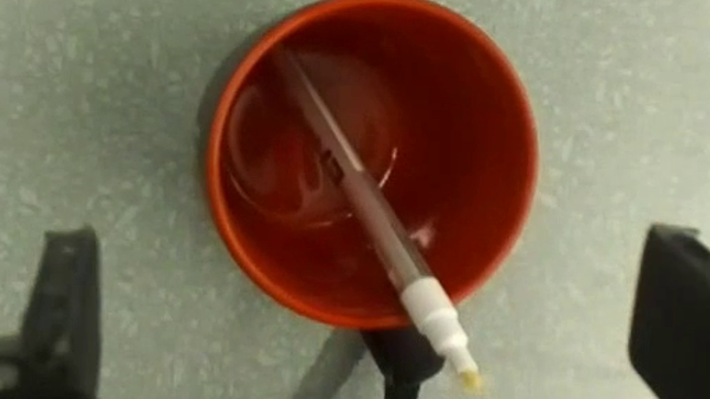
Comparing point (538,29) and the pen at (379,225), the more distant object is point (538,29).
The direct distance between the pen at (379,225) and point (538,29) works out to 12.0 centimetres.
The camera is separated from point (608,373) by 39.2 centimetres.
